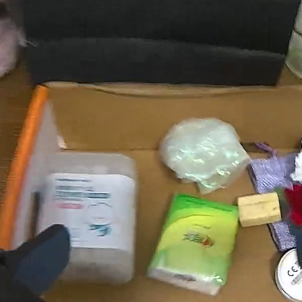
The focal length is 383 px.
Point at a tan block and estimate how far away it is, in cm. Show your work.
Pixel: (258, 210)
Opposite edges: (238, 212), (280, 206)
Apparent span = √((280 - 238)² + (212 - 206)²) = 42 px
Actual span ≈ 3.2 cm
Depth = focal length × actual span / apparent span = 383 × 3.2 / 42 = 29.2 cm
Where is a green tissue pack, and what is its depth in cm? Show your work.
Pixel: (194, 242)
Opposite edges: (161, 233), (232, 253)
Apparent span = √((232 - 161)² + (253 - 233)²) = 74 px
Actual span ≈ 4.9 cm
Depth = focal length × actual span / apparent span = 383 × 4.9 / 74 = 25.4 cm
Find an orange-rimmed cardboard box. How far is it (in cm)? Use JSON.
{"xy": [23, 160], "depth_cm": 22.1}
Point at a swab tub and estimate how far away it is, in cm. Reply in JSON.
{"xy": [89, 217], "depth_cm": 22.8}
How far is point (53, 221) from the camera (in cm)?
22.5
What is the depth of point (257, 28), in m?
0.330
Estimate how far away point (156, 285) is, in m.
0.241
